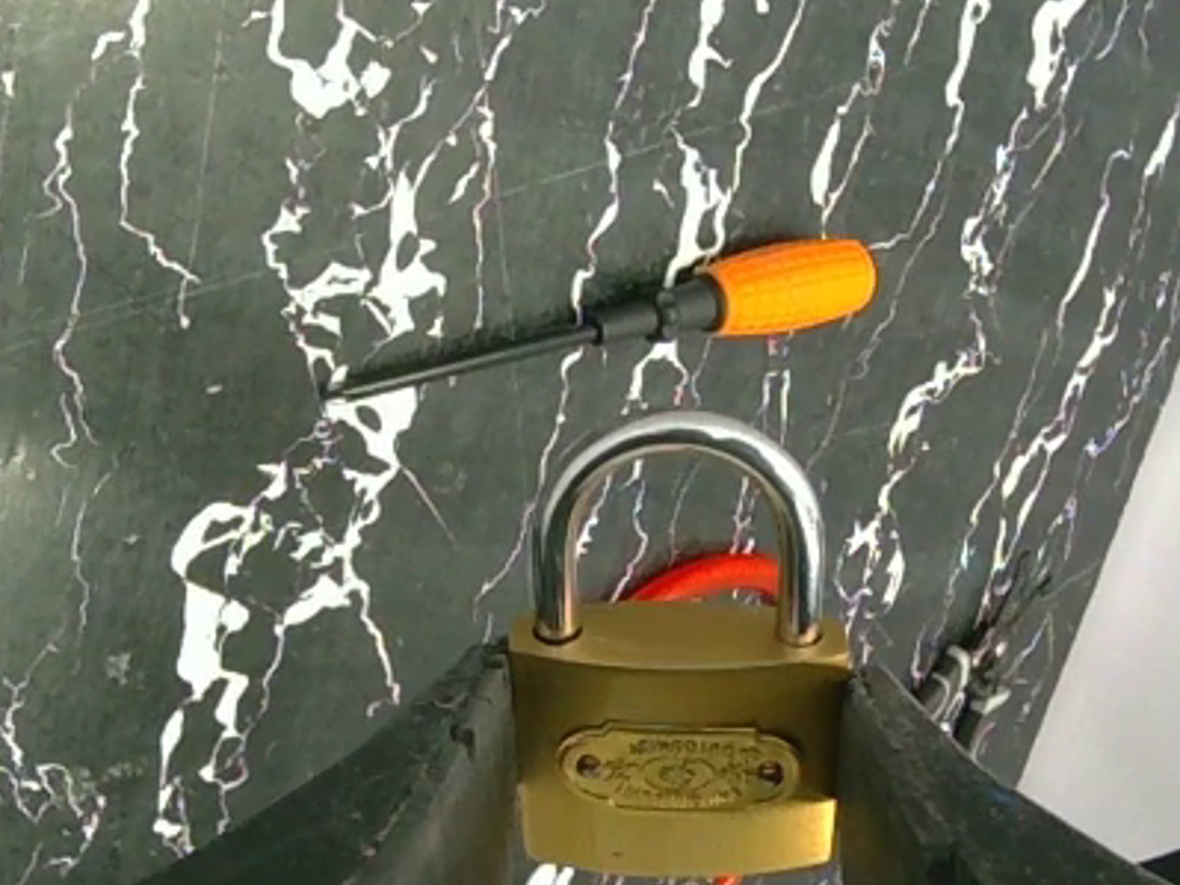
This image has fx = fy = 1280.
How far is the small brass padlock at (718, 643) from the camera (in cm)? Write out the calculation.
True span ≈ 3.6 cm
Opposite edges: (510, 643), (847, 643)
Apparent span = 847 - 510 = 337 px
Distance = focal length * true span / apparent span = 1280 * 3.6 / 337 = 13.7 cm
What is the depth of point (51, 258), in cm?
25.4
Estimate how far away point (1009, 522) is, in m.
0.610
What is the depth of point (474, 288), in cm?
33.3
